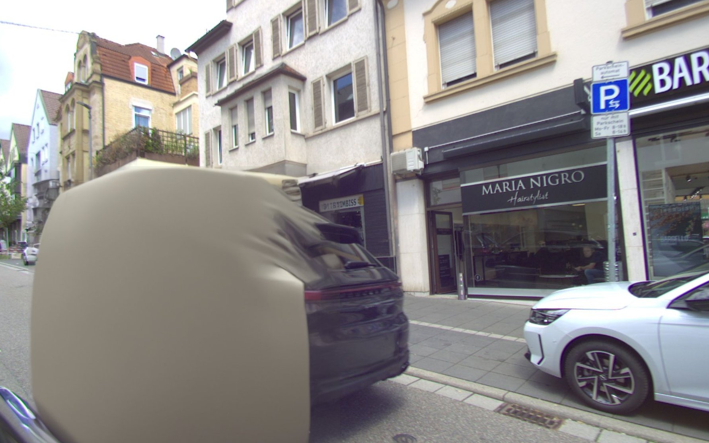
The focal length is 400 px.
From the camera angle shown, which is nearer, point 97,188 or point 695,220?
point 695,220

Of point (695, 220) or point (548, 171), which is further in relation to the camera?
point (548, 171)

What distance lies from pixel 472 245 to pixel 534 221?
28.5 feet

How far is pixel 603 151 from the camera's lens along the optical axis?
26.2 ft

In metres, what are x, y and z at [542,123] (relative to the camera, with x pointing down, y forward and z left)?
(-1.92, 8.11, -3.81)

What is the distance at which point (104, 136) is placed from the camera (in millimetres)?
25999

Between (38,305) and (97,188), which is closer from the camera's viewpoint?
(38,305)

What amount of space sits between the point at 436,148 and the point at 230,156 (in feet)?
24.8

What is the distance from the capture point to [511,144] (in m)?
8.50

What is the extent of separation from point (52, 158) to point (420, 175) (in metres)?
36.2

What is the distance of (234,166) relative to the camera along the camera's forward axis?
13.6 meters

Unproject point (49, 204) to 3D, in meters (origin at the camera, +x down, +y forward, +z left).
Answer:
(-1.36, 32.86, 25.59)

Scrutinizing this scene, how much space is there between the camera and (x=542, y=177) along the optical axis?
8.09 metres

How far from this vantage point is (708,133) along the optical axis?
7322 mm

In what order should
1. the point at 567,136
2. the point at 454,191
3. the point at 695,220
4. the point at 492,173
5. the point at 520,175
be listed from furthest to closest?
the point at 454,191 → the point at 492,173 → the point at 520,175 → the point at 567,136 → the point at 695,220

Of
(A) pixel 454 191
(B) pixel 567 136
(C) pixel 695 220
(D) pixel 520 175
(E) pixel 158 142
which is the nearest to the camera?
(C) pixel 695 220

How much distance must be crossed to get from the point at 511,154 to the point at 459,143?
1.21 meters

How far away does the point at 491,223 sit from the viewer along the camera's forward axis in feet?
45.5

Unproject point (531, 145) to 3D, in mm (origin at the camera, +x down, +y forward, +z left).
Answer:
(-1527, 8274, -3657)

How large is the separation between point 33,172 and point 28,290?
34.5 meters

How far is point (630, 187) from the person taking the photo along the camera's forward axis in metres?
7.14

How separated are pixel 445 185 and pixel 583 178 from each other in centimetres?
330

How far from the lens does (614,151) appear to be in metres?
7.89
